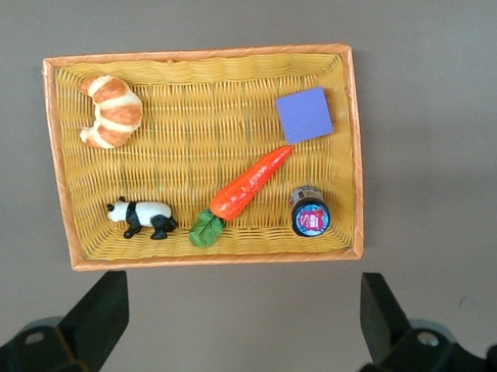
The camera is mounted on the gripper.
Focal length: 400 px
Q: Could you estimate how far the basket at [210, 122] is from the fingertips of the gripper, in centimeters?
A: 42.1 cm.
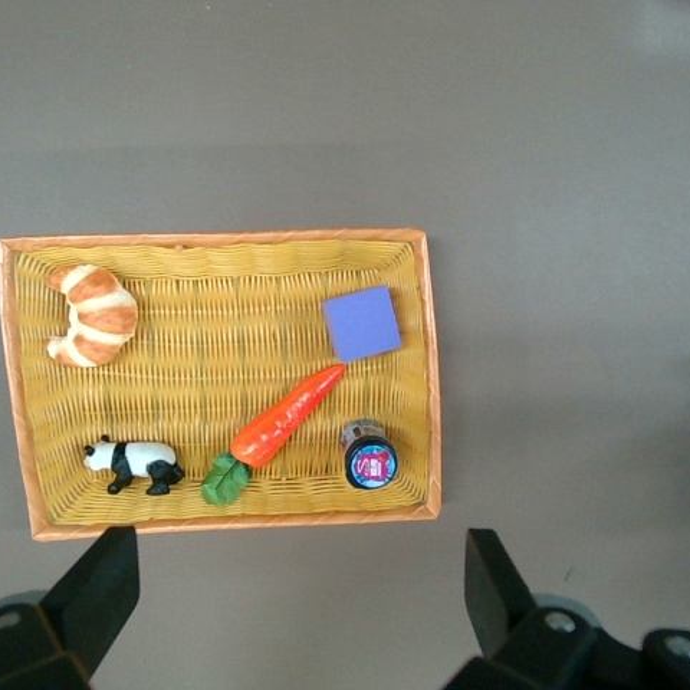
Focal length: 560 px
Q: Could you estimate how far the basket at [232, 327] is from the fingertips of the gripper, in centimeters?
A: 43.3 cm.
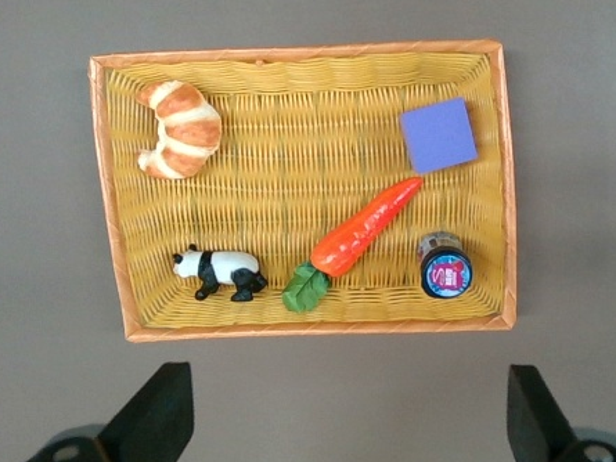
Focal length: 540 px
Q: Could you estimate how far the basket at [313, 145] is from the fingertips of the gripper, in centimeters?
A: 42.9 cm.
